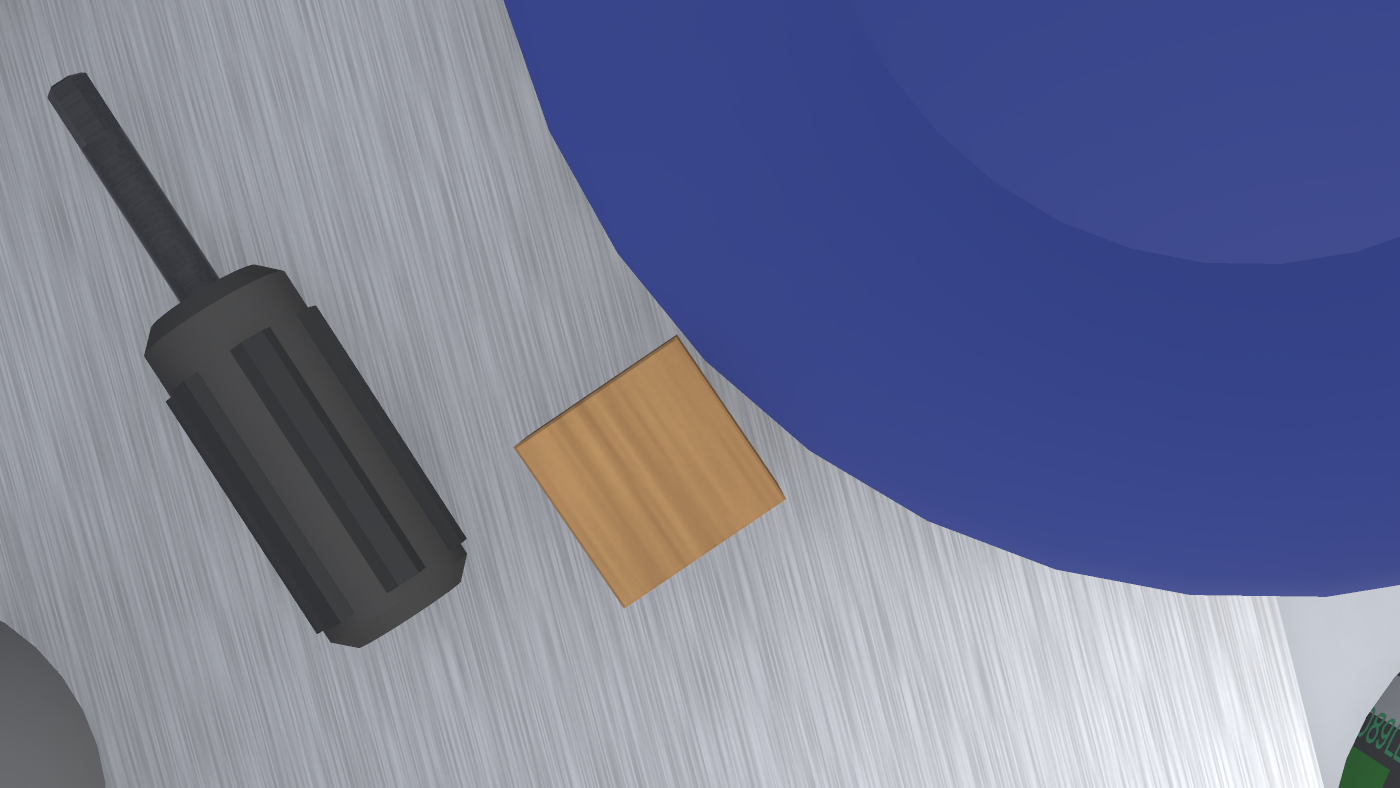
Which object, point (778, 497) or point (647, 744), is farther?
point (647, 744)

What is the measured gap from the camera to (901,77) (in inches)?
12.07

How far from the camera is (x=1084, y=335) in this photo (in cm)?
30.3

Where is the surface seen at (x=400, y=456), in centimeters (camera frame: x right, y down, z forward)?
(-4.4, 0.9, 29.6)

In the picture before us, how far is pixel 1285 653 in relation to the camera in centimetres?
31.5

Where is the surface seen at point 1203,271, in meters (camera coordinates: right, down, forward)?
(0.078, -0.019, 0.308)

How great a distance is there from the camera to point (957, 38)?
1.005 feet

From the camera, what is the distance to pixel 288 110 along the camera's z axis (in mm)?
310

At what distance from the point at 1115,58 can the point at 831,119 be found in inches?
1.78

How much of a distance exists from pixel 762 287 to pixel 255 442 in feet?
0.254

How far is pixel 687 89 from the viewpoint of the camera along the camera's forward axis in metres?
0.298

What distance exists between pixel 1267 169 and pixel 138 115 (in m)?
0.175

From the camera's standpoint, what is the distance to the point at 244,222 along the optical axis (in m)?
0.311

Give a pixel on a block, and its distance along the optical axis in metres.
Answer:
(650, 471), 0.285 metres

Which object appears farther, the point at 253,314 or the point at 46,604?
the point at 46,604

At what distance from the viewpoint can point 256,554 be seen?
313 mm

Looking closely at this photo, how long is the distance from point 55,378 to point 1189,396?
17.5 centimetres
